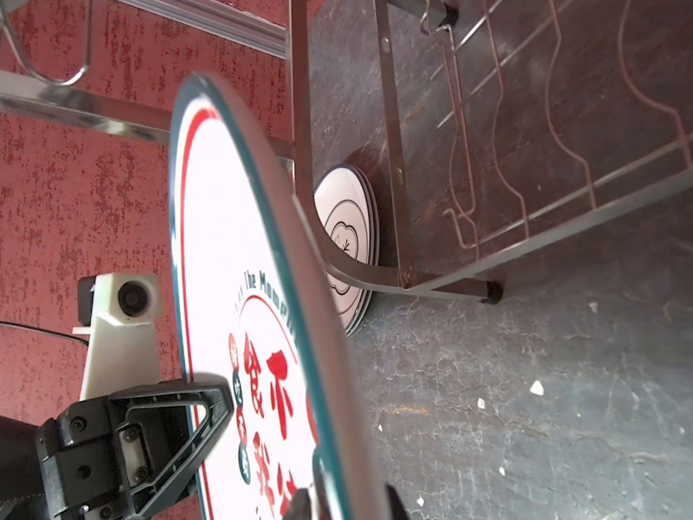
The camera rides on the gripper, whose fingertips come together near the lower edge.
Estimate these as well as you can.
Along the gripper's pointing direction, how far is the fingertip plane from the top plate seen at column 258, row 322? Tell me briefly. Around 2.1 inches to go.
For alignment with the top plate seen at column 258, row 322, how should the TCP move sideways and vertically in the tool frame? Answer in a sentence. 1.2 inches to the left and 0.8 inches up should do it.
